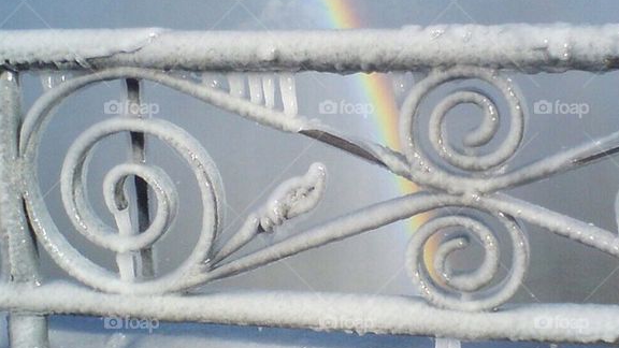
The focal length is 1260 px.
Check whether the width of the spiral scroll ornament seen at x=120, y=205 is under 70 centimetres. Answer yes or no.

Yes.

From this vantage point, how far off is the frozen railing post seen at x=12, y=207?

Approximately 207 centimetres.

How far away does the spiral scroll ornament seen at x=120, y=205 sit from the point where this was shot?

Approximately 201 centimetres.

